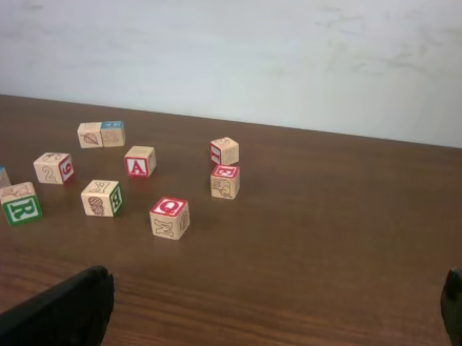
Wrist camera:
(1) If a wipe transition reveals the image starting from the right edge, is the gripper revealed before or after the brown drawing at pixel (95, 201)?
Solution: before
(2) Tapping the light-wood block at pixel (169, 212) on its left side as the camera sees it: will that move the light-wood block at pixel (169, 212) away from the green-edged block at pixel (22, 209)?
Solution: yes
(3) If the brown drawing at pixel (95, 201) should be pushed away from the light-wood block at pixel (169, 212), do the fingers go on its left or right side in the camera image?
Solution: right
